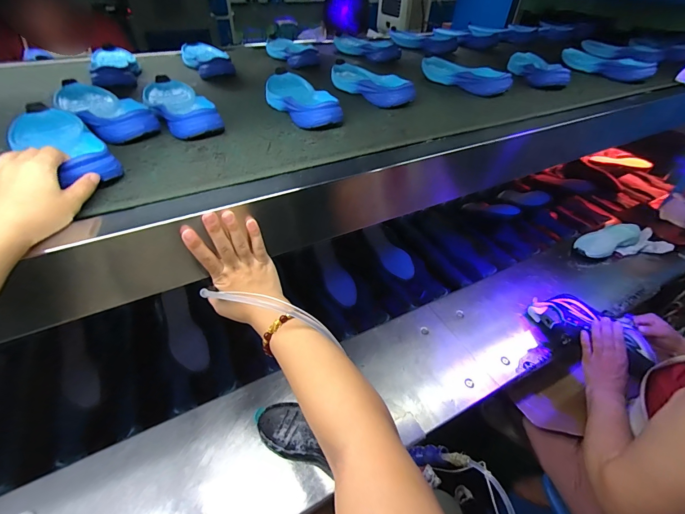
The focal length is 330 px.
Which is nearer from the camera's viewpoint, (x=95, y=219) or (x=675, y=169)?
(x=95, y=219)

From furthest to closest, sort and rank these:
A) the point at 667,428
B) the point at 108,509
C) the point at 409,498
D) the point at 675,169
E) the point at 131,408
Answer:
the point at 675,169 > the point at 131,408 > the point at 108,509 > the point at 667,428 > the point at 409,498

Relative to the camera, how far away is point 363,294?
0.914 metres

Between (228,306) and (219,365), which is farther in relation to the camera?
(219,365)

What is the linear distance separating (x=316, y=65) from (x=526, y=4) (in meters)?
1.152

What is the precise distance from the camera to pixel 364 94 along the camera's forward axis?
0.665 m

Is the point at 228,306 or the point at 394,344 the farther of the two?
the point at 394,344

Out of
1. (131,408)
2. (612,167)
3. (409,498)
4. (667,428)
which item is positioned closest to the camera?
(409,498)

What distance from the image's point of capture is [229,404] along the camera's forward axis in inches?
24.30

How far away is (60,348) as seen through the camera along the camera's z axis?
2.211 ft

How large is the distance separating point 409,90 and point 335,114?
0.181 metres

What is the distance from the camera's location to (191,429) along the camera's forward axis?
0.579 metres

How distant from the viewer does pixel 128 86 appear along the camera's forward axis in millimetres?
675

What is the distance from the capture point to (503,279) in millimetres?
907

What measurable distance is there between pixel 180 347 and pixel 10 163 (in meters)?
0.519

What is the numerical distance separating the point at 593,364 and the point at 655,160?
106.0 centimetres

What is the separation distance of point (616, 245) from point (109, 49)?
145.8cm

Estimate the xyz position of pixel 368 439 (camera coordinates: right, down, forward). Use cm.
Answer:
(1.9, 13.2, 23.7)

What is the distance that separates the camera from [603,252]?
0.950 meters

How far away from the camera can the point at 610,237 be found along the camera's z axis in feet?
3.223

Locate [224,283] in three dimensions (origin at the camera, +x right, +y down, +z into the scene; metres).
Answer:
(-0.144, 0.032, 0.399)

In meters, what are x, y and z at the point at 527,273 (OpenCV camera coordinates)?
(0.523, 0.046, 0.930)

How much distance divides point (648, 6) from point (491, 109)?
99.3 cm
